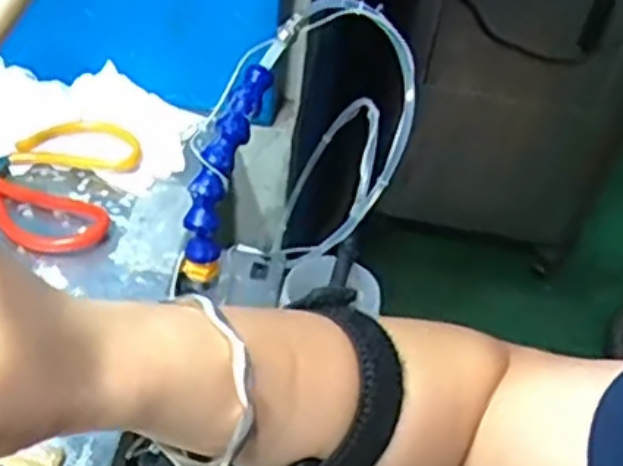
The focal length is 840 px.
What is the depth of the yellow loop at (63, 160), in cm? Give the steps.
Edges: (15, 144), (142, 154)
Physical size ≈ 10.0 cm
Size in the image = sqrt((142 - 15)^2 + (154 - 144)^2) = 127 px
Depth = focal length * physical size / size in the image = 840 * 10.0 / 127 = 66.1 cm
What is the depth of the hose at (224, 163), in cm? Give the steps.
Edges: (254, 64), (192, 262)
Physical size ≈ 13.9 cm
Size in the image = sqrt((254 - 192)^2 + (262 - 64)^2) = 207 px
Depth = focal length * physical size / size in the image = 840 * 13.9 / 207 = 56.4 cm
